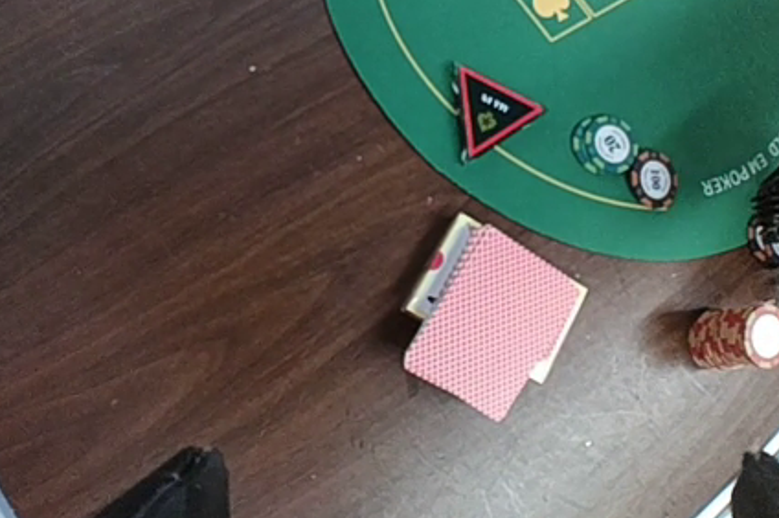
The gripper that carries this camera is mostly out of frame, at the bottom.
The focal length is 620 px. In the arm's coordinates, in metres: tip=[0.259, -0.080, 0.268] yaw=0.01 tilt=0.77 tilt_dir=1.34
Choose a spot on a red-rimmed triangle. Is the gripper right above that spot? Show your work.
Red-rimmed triangle: pixel (496, 111)
Spot straight below the gripper: (372, 404)
Error right in the image ≈ 0.070 m
Error up in the image ≈ 0.182 m
Image right, in the arm's axes = (cos(yaw), sin(yaw)) = (cos(0.01), sin(0.01)) = (1.000, 0.010)
Image up, in the arm's axes = (-sin(yaw), cos(yaw)) = (-0.010, 1.000)
Move = error right * image right + error up * image up = 0.070 * (1.000, 0.010) + 0.182 * (-0.010, 1.000) = (0.068, 0.183) m
New position = tip + move = (0.259, -0.080) + (0.068, 0.183) = (0.327, 0.103) m
Length of the move = sqrt(0.068^2 + 0.183^2) = 0.195 m
Lined up (within 0.02 m)? 0.195 >= 0.02, so no
